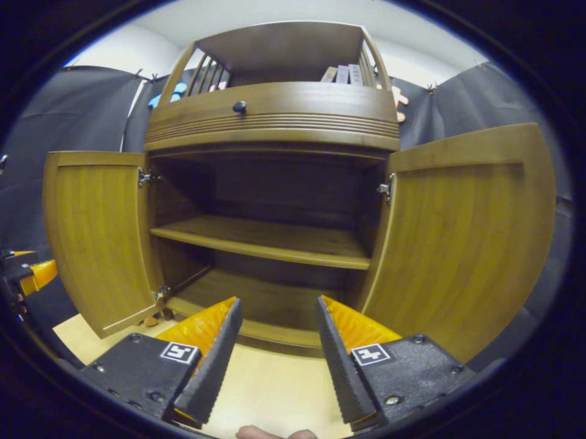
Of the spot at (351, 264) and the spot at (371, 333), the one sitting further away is the spot at (351, 264).
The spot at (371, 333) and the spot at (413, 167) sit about 219 millimeters from each other.
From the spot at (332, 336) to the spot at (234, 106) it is 371 millimeters.
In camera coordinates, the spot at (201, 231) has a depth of 426 millimeters.
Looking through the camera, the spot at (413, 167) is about 207 millimeters away.
